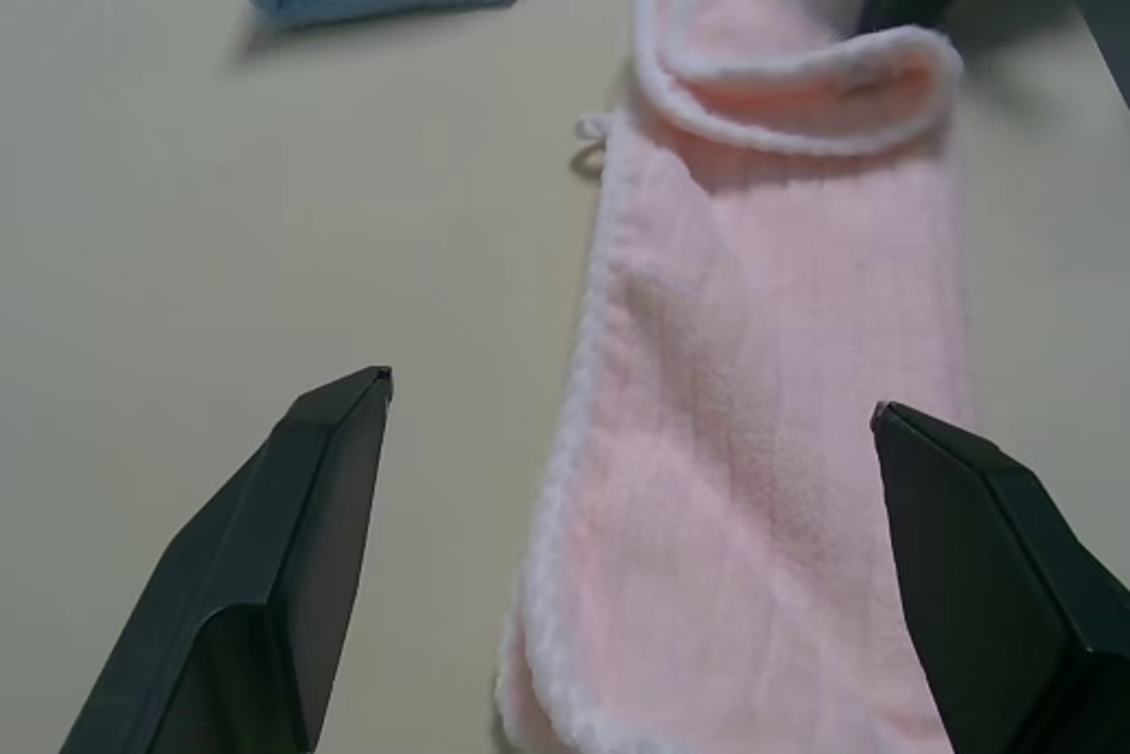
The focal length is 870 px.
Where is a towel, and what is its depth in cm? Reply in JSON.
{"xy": [708, 606], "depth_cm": 20.0}
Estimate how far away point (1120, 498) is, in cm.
20.7
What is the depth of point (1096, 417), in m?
0.223
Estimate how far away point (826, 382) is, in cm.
23.4
